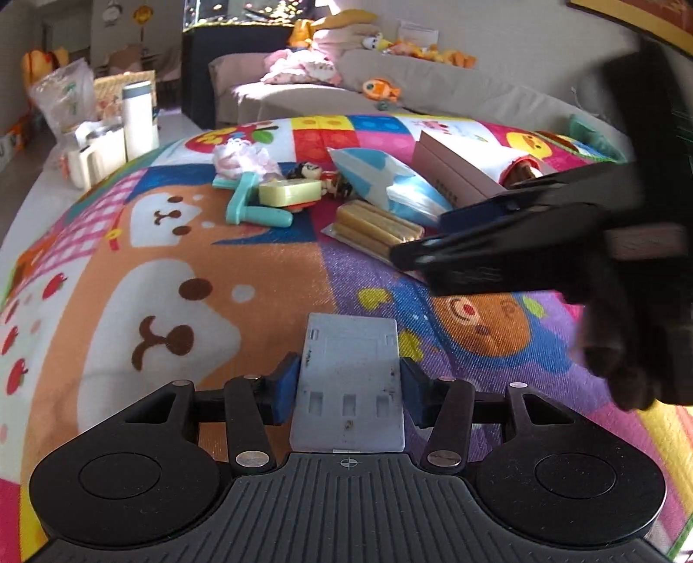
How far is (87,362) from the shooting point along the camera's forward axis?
13.9 centimetres

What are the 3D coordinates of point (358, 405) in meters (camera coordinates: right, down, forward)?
(0.005, 0.048, 0.120)

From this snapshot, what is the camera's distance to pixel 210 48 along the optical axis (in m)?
1.65

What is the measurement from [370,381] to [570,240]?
0.309 feet

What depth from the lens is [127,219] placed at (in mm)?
254

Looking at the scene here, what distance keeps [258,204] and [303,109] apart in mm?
1127

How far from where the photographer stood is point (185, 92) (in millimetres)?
1911

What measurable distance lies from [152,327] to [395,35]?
211.3cm

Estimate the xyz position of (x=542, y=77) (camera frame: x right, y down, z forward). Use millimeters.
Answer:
(875, -915, 1042)

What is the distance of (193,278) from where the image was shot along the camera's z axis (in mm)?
206

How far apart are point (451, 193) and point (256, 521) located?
1.068 ft

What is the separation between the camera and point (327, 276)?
23.1 centimetres

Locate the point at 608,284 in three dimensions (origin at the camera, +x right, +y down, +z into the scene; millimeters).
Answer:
(86, 1, 82)

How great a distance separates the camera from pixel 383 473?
0.185 feet

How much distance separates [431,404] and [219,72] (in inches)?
88.13

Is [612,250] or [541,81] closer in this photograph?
[612,250]

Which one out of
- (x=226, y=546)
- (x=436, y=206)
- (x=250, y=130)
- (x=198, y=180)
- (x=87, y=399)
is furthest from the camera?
(x=250, y=130)

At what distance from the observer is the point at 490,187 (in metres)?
0.26

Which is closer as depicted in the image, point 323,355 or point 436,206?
point 323,355

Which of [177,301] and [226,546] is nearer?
[226,546]

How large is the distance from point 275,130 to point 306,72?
63.28 inches

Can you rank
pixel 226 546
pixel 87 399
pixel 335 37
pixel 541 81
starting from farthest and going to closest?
pixel 335 37 → pixel 541 81 → pixel 87 399 → pixel 226 546

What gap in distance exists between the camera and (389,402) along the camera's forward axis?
0.396 ft
